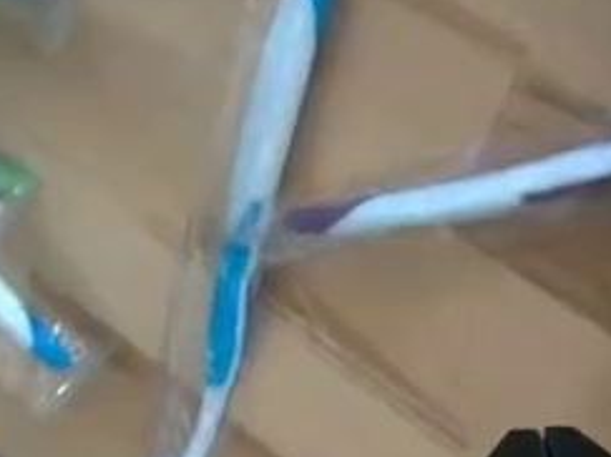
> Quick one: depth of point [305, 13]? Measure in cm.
About 18.0 cm.
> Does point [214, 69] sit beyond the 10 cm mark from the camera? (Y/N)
Y.
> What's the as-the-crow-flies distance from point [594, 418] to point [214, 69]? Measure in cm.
About 12.0 cm.
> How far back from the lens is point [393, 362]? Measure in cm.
About 19.4 cm.
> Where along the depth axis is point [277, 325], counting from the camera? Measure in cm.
About 21.5 cm.
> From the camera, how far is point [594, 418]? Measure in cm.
About 16.2 cm.
